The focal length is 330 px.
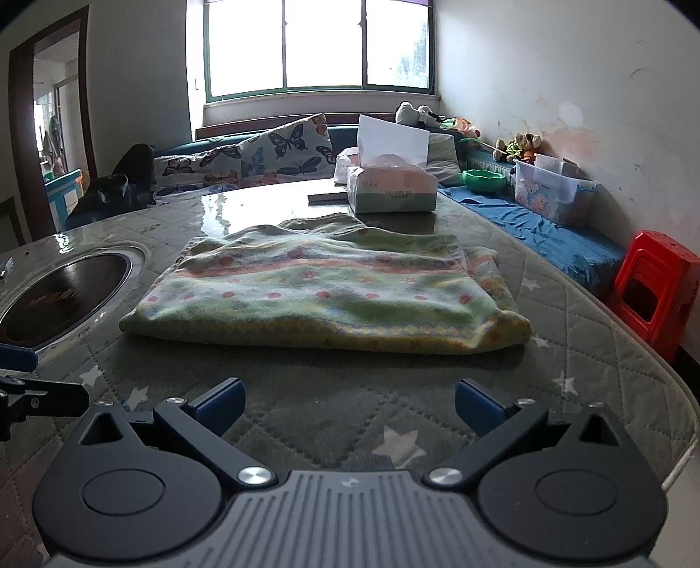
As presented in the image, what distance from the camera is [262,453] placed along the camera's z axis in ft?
0.488

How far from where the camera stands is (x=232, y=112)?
7.488ft

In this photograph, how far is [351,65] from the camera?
93.88 inches

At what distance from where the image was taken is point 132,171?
5.167ft

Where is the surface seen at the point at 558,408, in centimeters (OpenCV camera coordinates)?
(13.0, 6.6, 16.5)

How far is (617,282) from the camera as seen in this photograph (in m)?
0.962

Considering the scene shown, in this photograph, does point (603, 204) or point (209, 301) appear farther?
point (603, 204)

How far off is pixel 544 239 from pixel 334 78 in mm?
2358

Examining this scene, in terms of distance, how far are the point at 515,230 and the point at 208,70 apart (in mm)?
2723

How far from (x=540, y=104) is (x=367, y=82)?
5.343ft

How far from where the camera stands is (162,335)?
0.697 feet

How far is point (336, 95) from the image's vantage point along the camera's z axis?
2410 millimetres

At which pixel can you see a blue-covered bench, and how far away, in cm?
(538,236), 120.3 cm

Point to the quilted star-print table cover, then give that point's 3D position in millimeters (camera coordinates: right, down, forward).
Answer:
[350, 420], at (1, 63, 167)

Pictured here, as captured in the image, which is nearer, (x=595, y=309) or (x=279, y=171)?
(x=595, y=309)

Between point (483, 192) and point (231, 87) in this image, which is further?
point (231, 87)

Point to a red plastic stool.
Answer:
[656, 289]

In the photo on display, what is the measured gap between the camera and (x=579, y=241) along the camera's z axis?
116.9 cm

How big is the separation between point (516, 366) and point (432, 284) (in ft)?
0.299

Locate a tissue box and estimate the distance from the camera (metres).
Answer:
[392, 190], 0.431 metres

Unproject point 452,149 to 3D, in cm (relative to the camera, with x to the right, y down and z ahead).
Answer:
(70.5, -105.2, 197.9)
